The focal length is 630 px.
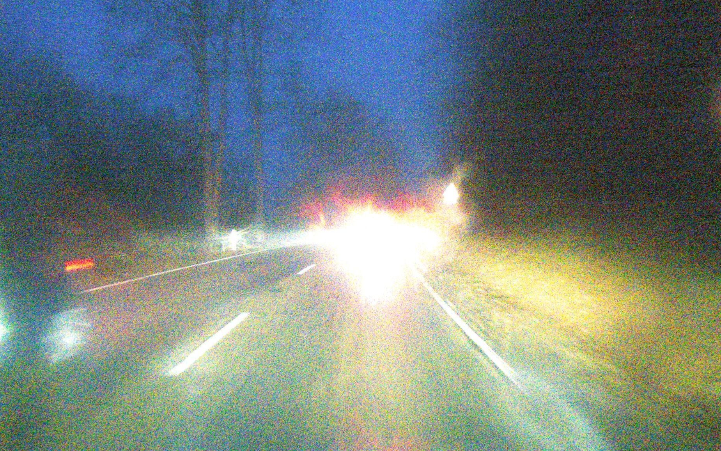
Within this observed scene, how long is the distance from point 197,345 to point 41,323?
2.13m

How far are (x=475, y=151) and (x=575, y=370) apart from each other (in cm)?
2894

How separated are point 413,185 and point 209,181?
47.7ft

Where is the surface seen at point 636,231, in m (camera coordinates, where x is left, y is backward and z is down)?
(-4.67, -10.60, 0.09)

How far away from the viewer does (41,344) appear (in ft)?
18.6

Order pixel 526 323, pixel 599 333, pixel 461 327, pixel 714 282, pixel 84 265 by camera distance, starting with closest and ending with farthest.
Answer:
pixel 84 265 → pixel 714 282 → pixel 599 333 → pixel 526 323 → pixel 461 327

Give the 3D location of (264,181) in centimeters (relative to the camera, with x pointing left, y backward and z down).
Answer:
(747, -4896, -329)

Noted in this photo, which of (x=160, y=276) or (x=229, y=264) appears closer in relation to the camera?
(x=160, y=276)

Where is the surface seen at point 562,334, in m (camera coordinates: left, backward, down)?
(-2.56, -7.98, 1.31)

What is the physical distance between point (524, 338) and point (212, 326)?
4127 mm

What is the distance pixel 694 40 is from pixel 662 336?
318 cm

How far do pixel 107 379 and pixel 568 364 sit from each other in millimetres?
4595

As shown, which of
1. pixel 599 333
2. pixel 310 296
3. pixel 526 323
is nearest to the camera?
pixel 599 333

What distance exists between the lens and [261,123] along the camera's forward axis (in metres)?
49.0

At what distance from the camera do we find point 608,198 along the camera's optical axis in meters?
14.6

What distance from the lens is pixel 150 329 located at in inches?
340

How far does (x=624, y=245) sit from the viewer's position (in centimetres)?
1035

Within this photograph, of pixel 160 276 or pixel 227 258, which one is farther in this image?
pixel 227 258

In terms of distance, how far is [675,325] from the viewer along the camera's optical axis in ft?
22.4

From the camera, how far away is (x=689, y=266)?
8.08m

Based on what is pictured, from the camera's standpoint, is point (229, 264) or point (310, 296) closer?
point (310, 296)

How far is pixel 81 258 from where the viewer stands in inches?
260

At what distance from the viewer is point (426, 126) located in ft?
113
